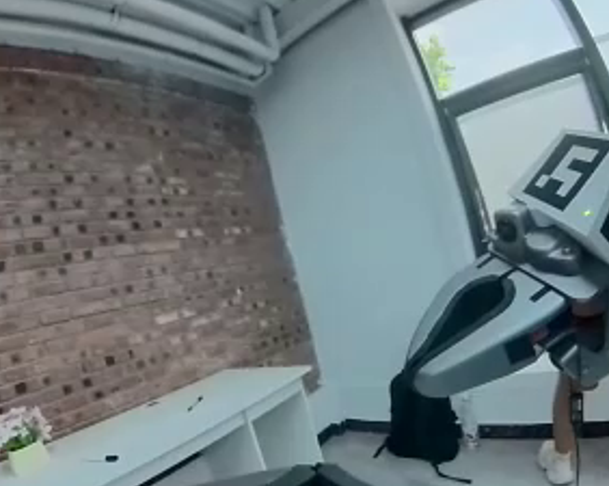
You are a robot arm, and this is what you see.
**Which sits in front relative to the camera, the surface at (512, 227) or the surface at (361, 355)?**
The surface at (512, 227) is in front.

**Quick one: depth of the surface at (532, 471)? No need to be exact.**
Maybe 1.1m.

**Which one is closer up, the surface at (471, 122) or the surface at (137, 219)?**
The surface at (137, 219) is the nearer one.

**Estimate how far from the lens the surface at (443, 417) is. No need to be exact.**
The surface at (443, 417) sits about 1.4m away.

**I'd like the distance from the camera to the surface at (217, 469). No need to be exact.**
Roughly 1.2m from the viewpoint.

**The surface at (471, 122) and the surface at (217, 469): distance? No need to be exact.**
Approximately 2.3m.

